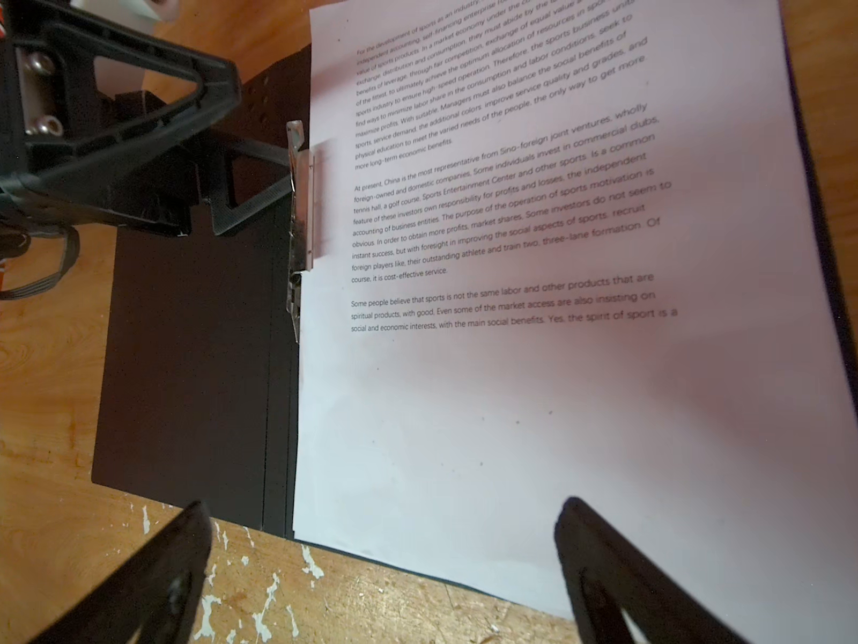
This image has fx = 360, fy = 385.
Gripper's leading side when heading for the printed page at column 568, row 327, camera view: left or right? -> right
In the OpenGL convention, where the camera looks down the negative z axis, which object has the more negative z value, the metal clip at column 300, row 256 or the printed page at column 568, row 327? -> the metal clip
If my eyes are on the printed page at column 568, row 327 and I'm where the camera is, should I glance left or right to spot the metal clip at column 300, row 256? -> left
Suppose the metal clip at column 300, row 256 were placed in the printed page at column 568, row 327's spot. Would it appear larger in the camera image than it does now? -> yes
